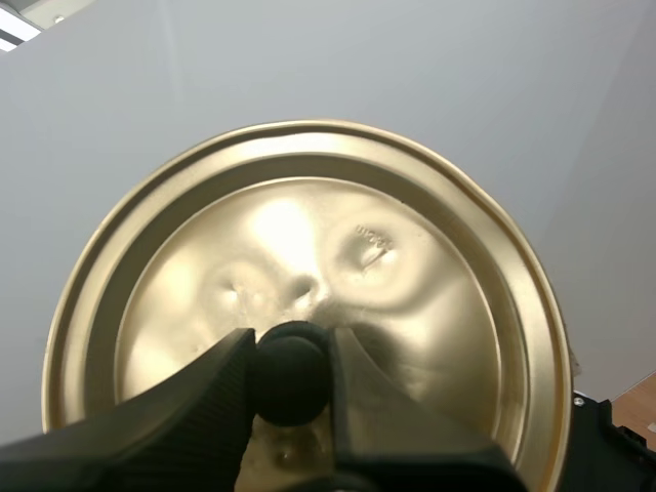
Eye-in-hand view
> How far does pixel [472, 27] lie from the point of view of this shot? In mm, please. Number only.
430
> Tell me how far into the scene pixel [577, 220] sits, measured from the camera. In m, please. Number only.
0.513
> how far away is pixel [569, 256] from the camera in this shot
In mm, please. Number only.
525
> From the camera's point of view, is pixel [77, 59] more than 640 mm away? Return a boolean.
false
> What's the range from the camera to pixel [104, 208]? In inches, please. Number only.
15.8
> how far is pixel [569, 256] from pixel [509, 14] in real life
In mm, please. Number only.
308
